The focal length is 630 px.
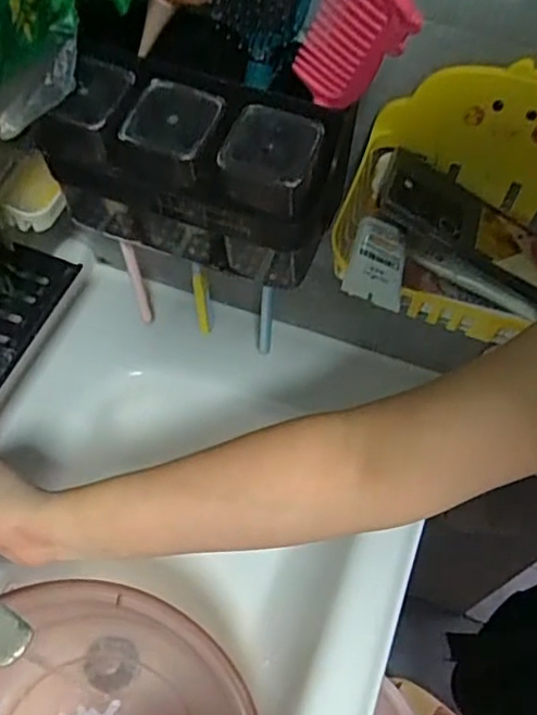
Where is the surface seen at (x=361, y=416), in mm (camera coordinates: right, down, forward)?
(59, 39, 403)

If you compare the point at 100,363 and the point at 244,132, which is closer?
the point at 244,132

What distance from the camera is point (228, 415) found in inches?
29.29

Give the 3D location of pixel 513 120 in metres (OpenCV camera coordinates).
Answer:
(0.176, -0.167, 0.481)

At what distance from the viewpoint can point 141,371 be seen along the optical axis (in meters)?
0.747

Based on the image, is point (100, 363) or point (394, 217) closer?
point (394, 217)

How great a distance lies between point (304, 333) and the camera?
76.4 centimetres

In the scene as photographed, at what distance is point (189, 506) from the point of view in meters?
0.411

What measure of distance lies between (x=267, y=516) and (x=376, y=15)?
0.983ft

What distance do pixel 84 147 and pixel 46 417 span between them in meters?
0.331

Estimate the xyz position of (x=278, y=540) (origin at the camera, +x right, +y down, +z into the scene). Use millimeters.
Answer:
(7, 125, 417)

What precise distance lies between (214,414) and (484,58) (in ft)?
1.446

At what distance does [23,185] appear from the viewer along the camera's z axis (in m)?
0.647

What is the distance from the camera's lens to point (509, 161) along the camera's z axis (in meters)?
0.508

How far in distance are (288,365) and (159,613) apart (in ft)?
1.082

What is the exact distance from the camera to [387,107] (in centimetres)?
50.6

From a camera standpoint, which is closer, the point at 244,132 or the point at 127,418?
the point at 244,132

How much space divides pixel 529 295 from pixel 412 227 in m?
0.105

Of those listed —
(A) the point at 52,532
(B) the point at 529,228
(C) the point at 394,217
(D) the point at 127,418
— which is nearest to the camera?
(A) the point at 52,532

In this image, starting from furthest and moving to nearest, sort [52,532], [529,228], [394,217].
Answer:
[529,228] > [394,217] > [52,532]

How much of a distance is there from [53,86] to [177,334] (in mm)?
352

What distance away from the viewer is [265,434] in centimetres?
42.2

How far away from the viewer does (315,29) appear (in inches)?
16.59
